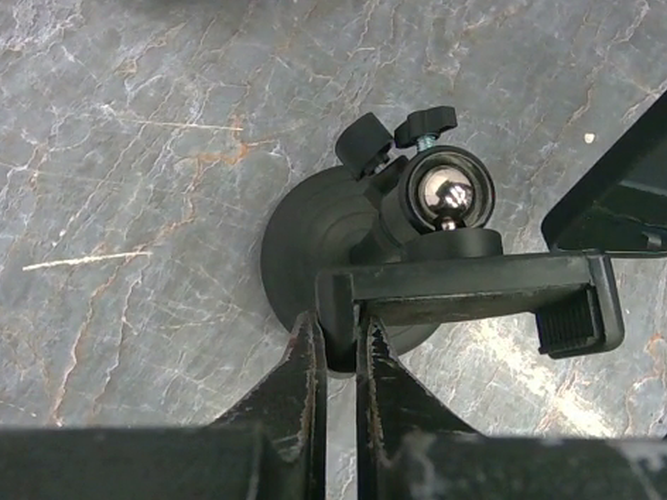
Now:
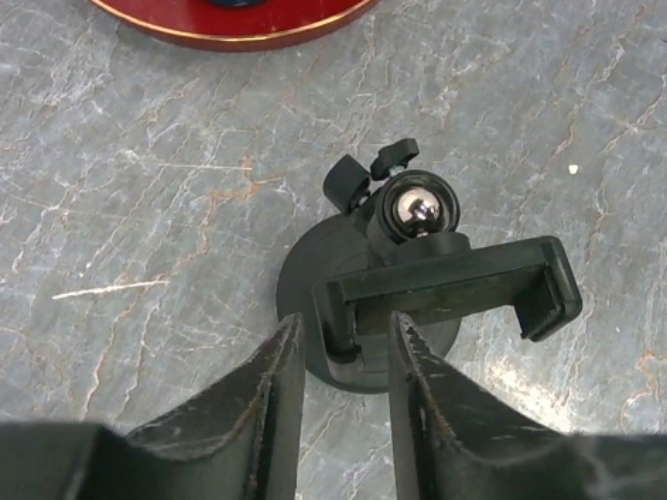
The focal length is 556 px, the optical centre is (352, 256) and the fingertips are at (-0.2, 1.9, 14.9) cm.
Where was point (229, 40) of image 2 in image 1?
out of view
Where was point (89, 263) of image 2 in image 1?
[63, 231]
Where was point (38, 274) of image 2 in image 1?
[6, 242]
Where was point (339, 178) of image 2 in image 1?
[357, 139]
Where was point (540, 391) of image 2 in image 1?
[545, 375]
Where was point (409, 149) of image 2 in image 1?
[445, 119]
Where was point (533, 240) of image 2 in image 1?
[579, 251]
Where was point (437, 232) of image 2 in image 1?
[466, 226]
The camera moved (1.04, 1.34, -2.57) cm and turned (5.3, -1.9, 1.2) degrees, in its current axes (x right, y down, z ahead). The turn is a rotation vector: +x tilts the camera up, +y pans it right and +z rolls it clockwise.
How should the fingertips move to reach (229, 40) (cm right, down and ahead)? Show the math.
Match in image 1: out of view, so can't triangulate
Depth by eye ≈ 35.3 cm
Right of the camera = (x - centre x) · depth / focal length = (229 - 352) · 35.3 / 556 = -7.8 cm
Down from the camera = (y - centre y) · depth / focal length = (40 - 256) · 35.3 / 556 = -13.7 cm
Offset = (right, down, depth) - fingertips = (-7.8, -13.7, 35.3) - (-0.2, 1.9, 14.9) = (-7.6, -15.6, 20.4) cm
If I closed now, would that point be between the fingertips? no
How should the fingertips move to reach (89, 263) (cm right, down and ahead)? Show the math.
Match in image 1: (63, 231)
Lens distortion: small
Corrected for the turn = (63, 231) rotated by (-5.3, 1.9, -1.2) degrees = (86, 288)
Disparity in y = 288 - 263 = 25 px
Pixels from centre = 288 - 256 = 32 px
Depth = (focal length · move down - pixels from centre · move ahead) / disparity = (556 · 1.34 - 32 · (-2.57)) / 25 = (745.04 - (-82.24)) / 25 = 827.28 / 25 = 33.1 cm
Right of the camera = (x - centre x) · depth / focal length = (89 - 352) · 33.1 / 556 = -15.7 cm
Down from the camera = (y - centre y) · depth / focal length = (263 - 256) · 33.1 / 556 = 0.4 cm
Offset = (right, down, depth) - fingertips = (-15.7, 0.4, 33.1) - (-0.2, 1.9, 14.9) = (-15.5, -1.5, 18.2) cm
If I closed now, would that point be between the fingertips? no
